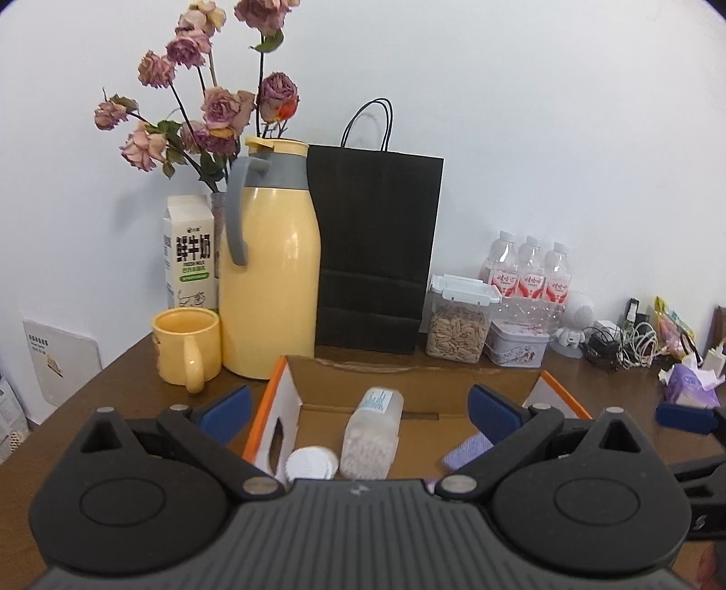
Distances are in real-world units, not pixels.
Q: For the log: distance between the spot at column 307, row 55 and the spot at column 174, row 96? No need to be exact. Don't use digits.
A: Thirty centimetres
Q: How far does the spot at column 411, row 346 sit from the spot at column 190, row 283? No need to be exact. Don't use digits.
A: Thirty-eight centimetres
Q: Report the point-to-point distance between the spot at column 86, row 434 and the spot at column 510, row 446. No need to be exact. Don't use digits.
A: Eleven centimetres
Q: What's the depth of the spot at column 307, row 55 in this frame? No need to be exact. Don't use digits.
A: Fifty-three centimetres
